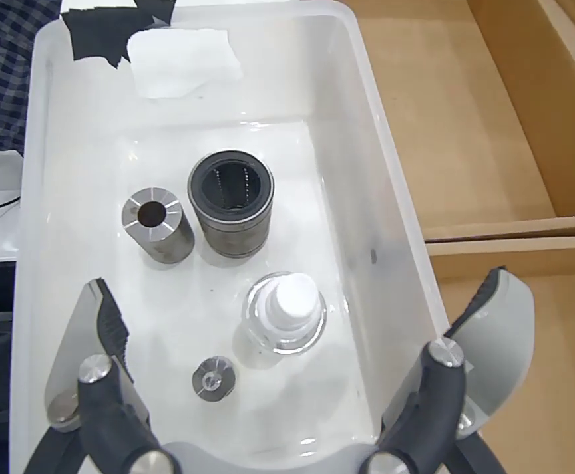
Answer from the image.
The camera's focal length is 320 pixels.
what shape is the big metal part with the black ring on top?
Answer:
it's a hollow cylinder.
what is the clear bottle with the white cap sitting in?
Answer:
the white plastic bin
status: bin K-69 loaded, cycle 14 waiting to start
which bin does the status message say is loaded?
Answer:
the loaded bin is K-69.
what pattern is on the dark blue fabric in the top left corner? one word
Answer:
checked
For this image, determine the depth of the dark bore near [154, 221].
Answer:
0.211 m
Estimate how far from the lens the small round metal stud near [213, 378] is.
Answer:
0.173 m
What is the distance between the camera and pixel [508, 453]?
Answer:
0.213 m
